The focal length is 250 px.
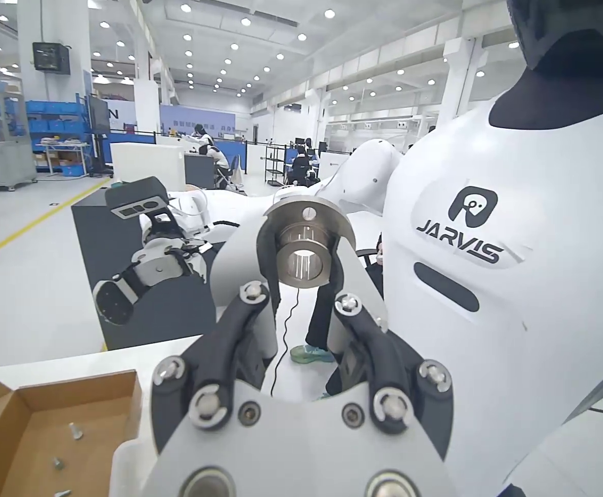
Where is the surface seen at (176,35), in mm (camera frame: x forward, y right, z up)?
(5999, -3304, 5633)

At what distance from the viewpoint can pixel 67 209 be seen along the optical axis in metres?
3.559

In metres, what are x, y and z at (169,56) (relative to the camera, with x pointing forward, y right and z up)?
(6.257, -3.604, 5.241)

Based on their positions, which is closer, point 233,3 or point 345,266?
point 345,266

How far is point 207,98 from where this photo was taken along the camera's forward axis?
670.5cm

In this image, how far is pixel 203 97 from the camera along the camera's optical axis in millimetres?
6671

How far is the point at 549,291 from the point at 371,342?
5.98 inches

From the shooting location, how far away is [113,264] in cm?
105.4

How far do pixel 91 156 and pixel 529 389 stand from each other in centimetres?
788.9

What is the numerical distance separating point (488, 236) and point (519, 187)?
41 millimetres

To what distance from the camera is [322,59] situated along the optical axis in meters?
6.623

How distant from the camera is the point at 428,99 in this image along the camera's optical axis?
5921 millimetres

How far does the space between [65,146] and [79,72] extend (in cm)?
164.3

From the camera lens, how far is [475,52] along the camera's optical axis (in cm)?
466.1

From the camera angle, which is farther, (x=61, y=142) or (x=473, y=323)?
(x=61, y=142)

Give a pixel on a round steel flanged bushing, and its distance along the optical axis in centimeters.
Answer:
(309,213), 12.7 centimeters

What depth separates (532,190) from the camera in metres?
0.162

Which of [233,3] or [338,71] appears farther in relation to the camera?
[338,71]
